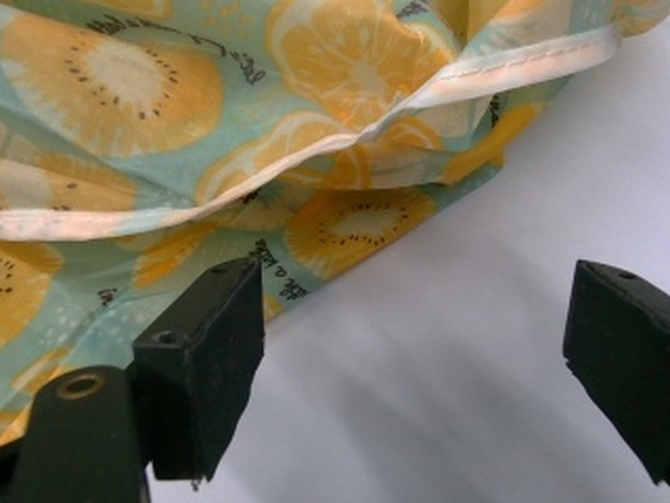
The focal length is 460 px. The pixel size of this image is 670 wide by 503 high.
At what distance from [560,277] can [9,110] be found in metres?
0.142

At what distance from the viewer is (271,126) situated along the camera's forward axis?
10.7 centimetres

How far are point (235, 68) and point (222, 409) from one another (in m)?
0.088

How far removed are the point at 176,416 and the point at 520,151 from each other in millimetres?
135

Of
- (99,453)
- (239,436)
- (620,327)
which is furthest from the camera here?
(239,436)

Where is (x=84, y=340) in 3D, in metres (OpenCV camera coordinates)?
(-0.060, 0.021, 0.114)

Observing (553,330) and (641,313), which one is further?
(553,330)

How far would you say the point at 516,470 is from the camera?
0.111 meters

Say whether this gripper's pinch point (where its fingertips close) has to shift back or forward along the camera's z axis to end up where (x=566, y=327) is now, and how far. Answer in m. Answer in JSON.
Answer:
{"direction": "back", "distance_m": 0.018}

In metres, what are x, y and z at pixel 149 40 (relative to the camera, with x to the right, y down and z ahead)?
(-0.046, -0.052, 0.116)

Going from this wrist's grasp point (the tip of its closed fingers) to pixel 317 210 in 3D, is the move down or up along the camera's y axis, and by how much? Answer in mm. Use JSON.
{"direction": "up", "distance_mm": 22}

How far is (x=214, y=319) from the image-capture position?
0.074 meters

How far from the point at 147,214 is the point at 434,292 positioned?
0.260 feet

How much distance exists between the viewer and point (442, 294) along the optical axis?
0.133 metres

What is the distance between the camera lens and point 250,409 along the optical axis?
0.123 metres

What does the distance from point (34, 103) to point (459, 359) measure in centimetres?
11.6

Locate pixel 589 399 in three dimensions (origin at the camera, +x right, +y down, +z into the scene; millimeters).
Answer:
(69, 40, 117)

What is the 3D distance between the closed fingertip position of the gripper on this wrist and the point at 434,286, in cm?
2.6

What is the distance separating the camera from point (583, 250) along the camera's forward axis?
13.6 cm

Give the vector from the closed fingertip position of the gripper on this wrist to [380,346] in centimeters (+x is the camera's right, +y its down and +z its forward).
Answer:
(-0.5, 1.8, 1.6)

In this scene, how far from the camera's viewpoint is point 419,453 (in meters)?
0.115

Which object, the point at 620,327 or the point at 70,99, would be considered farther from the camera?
the point at 70,99

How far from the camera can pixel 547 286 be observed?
0.131 m

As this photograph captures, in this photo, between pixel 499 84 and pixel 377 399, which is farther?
pixel 377 399

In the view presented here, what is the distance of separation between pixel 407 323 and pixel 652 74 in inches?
5.52

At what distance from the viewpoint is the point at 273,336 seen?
0.430 feet

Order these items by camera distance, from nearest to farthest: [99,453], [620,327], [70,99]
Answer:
[99,453]
[620,327]
[70,99]
